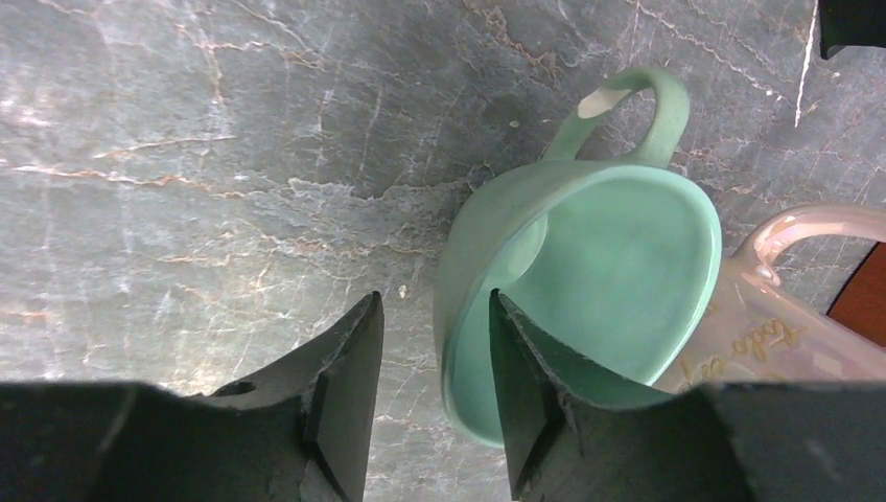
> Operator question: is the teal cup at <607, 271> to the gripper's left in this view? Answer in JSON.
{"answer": false}
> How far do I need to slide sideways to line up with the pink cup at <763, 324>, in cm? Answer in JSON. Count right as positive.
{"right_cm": 10.9}
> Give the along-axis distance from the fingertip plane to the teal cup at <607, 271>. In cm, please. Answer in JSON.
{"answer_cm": 1.6}
